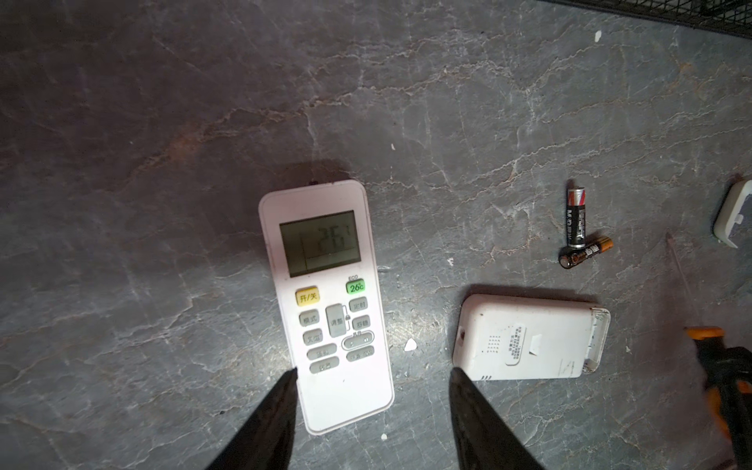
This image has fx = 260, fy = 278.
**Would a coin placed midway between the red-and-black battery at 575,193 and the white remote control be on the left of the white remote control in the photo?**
No.

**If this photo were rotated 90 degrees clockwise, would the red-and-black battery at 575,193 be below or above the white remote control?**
Below.

